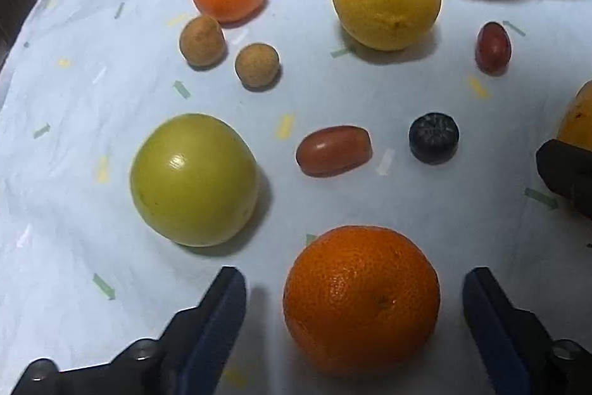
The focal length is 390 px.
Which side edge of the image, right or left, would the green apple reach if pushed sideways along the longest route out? Right.
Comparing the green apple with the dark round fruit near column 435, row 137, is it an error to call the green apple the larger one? No.
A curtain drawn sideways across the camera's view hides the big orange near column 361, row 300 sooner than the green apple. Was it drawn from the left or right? Right.
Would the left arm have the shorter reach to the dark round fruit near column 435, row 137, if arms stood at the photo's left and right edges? No.
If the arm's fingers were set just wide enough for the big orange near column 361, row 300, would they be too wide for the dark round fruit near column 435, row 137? Yes.
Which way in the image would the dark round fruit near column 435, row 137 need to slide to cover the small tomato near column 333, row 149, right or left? Left.
